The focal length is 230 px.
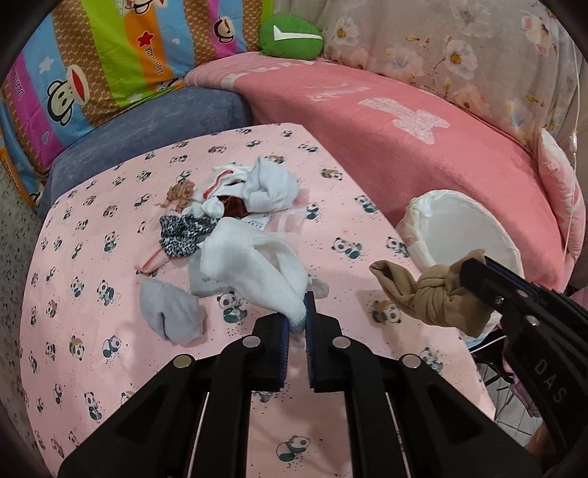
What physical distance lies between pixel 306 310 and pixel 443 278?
9.4cm

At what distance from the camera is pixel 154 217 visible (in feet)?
0.860

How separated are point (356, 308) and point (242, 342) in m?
0.166

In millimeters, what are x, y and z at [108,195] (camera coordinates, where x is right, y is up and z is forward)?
(-349, 83, 298)

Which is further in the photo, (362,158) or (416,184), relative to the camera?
(362,158)

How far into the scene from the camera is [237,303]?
214mm

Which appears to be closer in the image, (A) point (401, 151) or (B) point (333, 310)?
(B) point (333, 310)

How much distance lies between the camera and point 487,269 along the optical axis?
9.1 centimetres

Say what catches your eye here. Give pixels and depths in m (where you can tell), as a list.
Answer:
- white cloth [257,268]: 0.101 m
- bin [463,228]: 0.362 m
- stocking [430,294]: 0.127 m
- panda-print table [92,286]
- pale grey cloth [169,312]: 0.160 m
- blue cushion [147,132]: 0.468 m

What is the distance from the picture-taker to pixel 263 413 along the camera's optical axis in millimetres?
153

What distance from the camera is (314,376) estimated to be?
64mm

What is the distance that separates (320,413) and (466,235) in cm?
41.3

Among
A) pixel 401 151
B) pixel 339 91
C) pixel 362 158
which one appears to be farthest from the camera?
pixel 339 91

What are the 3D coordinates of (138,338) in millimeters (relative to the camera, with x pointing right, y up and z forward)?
(-169, -103, 177)

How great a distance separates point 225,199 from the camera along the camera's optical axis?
25.5 centimetres

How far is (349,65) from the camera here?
897 millimetres

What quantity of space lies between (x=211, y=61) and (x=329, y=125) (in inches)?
29.97

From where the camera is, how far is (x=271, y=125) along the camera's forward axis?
17.66 inches
